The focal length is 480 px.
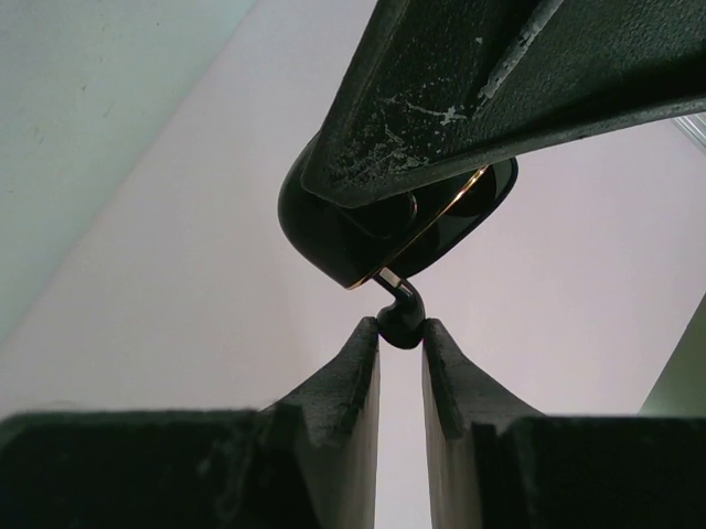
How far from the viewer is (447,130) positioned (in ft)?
0.292

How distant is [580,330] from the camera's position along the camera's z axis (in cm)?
78.1

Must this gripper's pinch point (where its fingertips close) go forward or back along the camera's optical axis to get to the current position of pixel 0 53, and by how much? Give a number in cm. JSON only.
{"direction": "forward", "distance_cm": 15.9}

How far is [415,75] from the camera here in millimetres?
84

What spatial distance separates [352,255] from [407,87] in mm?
43

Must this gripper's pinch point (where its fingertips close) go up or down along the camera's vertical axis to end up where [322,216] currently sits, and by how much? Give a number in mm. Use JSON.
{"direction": "up", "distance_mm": 29}

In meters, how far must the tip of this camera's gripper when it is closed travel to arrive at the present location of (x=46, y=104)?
0.371

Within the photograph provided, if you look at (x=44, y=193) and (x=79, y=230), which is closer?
(x=44, y=193)

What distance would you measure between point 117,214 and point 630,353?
0.852 m

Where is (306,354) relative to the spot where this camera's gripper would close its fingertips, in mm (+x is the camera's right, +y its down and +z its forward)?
(-83, 116, 574)

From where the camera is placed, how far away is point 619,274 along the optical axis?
789 millimetres

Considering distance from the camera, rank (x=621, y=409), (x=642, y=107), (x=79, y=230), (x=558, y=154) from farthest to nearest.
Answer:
(x=621, y=409) → (x=558, y=154) → (x=79, y=230) → (x=642, y=107)

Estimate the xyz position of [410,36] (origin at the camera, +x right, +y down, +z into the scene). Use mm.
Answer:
(10, -39, 81)

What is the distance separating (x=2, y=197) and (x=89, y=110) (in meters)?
0.105

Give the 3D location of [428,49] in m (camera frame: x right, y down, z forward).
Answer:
(0.013, -0.037, 0.081)

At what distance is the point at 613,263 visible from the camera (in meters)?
0.786

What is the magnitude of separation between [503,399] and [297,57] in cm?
70.4

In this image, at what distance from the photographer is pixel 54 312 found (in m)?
0.660

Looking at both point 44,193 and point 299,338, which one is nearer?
point 44,193

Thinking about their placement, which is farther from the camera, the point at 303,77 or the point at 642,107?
the point at 303,77

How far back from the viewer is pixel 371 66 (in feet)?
0.278

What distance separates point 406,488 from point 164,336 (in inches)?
16.69

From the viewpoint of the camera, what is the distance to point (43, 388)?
2.175 feet

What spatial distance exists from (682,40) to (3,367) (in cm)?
78.5

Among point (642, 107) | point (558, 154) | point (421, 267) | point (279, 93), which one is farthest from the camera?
point (558, 154)

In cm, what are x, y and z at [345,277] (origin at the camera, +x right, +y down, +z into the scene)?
(-0.2, 0.3, 11.9)

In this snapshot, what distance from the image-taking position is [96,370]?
673 mm
